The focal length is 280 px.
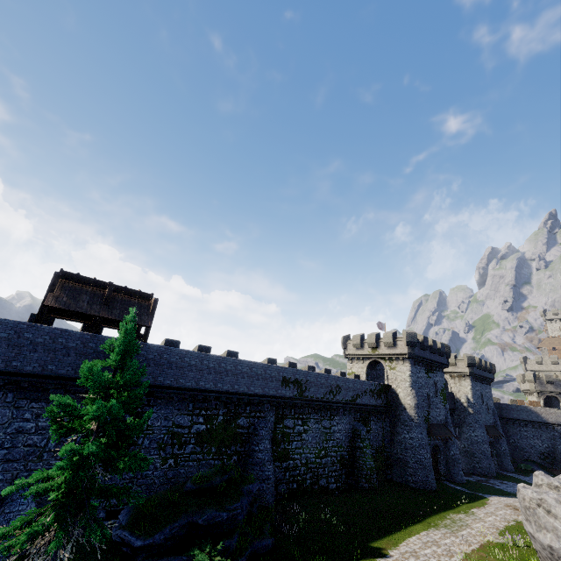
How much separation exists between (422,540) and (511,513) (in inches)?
534

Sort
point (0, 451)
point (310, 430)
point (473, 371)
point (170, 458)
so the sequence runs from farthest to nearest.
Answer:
point (473, 371) > point (310, 430) > point (170, 458) > point (0, 451)

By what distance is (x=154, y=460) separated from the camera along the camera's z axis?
59.8 ft

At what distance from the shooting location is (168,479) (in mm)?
18516

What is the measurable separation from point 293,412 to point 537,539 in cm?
1834

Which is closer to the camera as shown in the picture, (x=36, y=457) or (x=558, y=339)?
(x=36, y=457)

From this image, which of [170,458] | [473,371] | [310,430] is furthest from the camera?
[473,371]

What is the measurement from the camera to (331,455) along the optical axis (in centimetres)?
2792

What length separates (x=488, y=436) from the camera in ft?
152

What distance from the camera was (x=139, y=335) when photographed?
22.6 meters

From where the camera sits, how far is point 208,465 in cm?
2028

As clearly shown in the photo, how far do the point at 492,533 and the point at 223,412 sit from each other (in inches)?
849

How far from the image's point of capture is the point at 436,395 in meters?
37.6

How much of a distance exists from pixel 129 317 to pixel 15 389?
871 centimetres

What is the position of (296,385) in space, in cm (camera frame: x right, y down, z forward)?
(152, 983, 2633)

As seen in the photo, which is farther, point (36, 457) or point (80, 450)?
point (36, 457)

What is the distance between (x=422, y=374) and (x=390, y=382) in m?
4.23

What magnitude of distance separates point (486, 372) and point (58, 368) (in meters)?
61.9

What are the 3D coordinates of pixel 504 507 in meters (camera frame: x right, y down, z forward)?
(20.96, 21.29, 26.25)

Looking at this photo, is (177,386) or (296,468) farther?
(296,468)

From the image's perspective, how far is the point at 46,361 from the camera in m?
15.5

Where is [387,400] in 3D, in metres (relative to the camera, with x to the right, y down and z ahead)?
(13.39, 14.92, 34.97)

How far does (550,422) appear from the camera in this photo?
2025 inches
